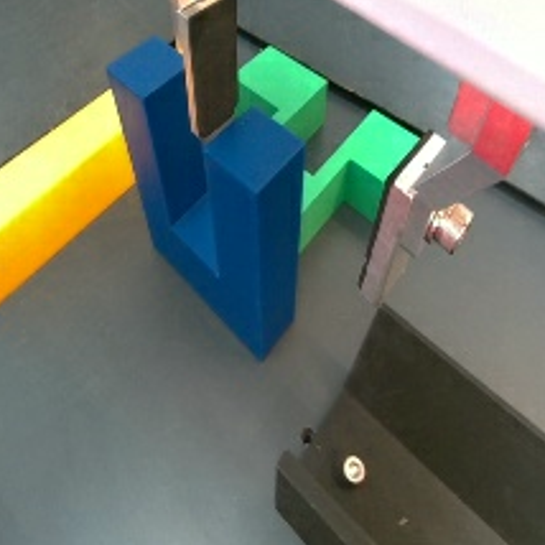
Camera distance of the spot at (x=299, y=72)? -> 31.0 cm
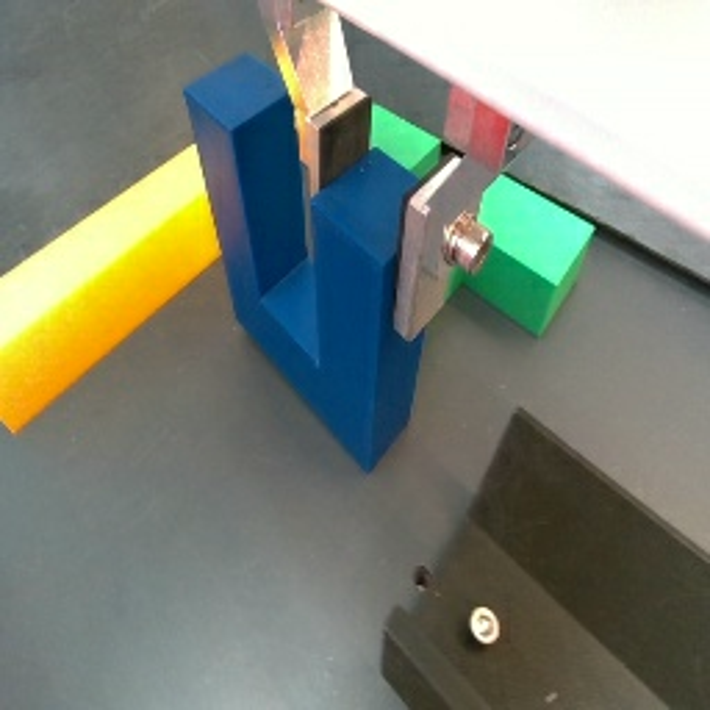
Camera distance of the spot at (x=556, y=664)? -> 15.3 cm
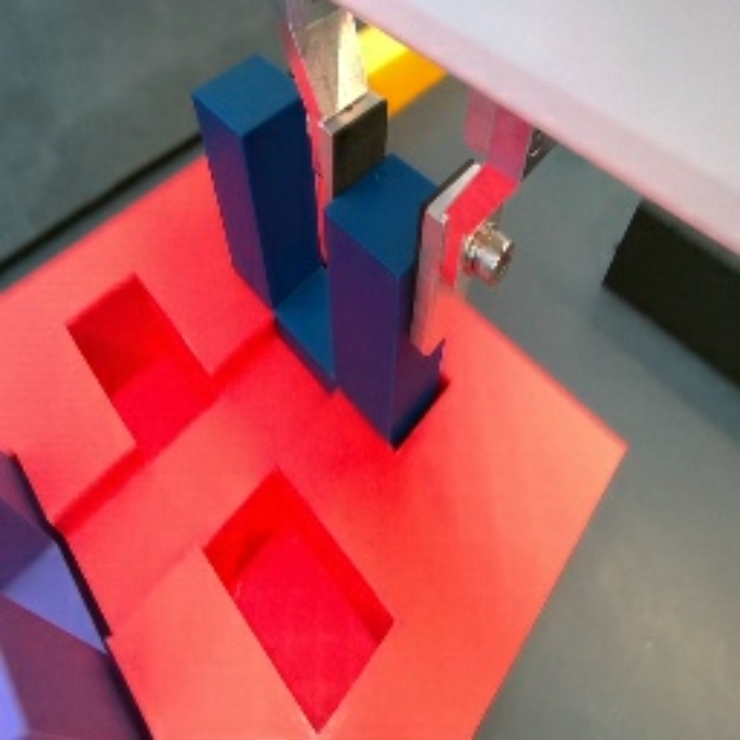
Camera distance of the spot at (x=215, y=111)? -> 16.1 cm
